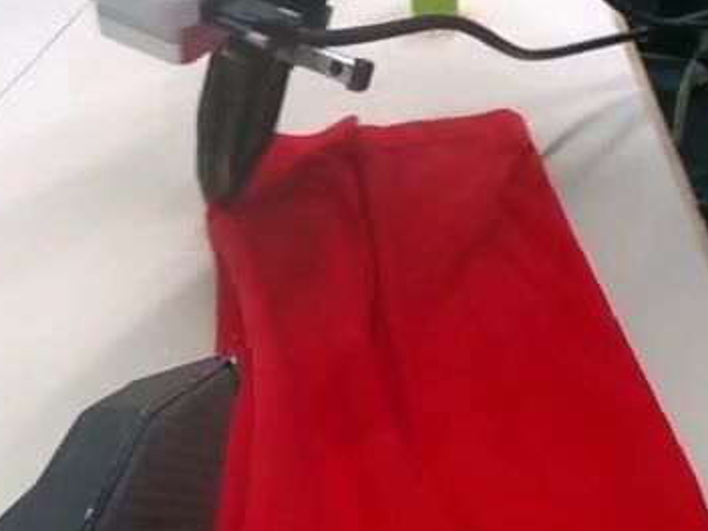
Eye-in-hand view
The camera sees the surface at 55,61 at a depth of 55.2 centimetres.
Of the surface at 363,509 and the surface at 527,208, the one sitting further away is the surface at 527,208.
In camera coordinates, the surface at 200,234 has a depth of 36.0 centimetres.
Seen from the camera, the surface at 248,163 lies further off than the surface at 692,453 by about 12.0 centimetres.
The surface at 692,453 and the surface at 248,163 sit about 21.8 centimetres from each other.
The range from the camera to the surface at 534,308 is 29.7 centimetres.
